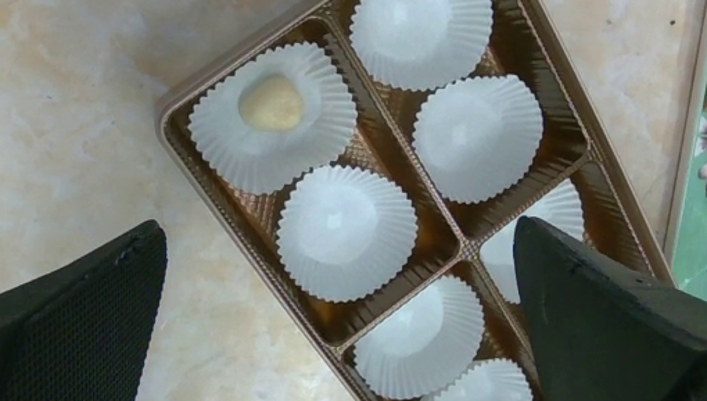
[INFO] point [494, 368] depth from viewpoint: 0.393 m
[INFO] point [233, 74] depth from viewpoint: 0.286 m
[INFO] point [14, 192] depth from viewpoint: 0.304 m
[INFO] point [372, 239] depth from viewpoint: 0.346 m
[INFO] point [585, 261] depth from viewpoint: 0.113 m
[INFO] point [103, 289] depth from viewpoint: 0.109 m
